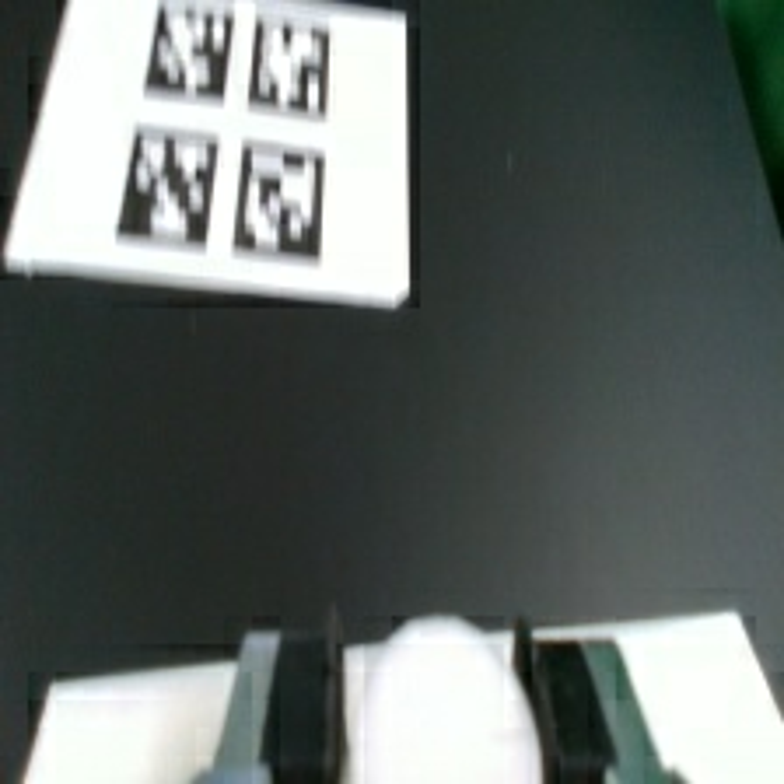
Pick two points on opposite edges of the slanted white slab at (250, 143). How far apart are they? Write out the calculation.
Real size ~ 20.9 cm
Edges: (41, 125), (407, 158)
Size in pixels = sqrt((407 - 41)**2 + (158 - 125)**2) = 367 px
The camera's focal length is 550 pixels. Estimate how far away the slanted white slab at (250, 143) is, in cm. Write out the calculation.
Distance = focal length * real size / size in pixels = 550 * 20.9 / 367 = 31.3 cm
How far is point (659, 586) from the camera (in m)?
0.267
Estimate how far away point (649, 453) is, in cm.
29.1
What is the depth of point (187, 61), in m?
0.340
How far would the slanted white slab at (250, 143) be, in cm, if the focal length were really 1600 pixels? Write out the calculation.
Distance = focal length * real size / size in pixels = 1600 * 20.9 / 367 = 91.1 cm
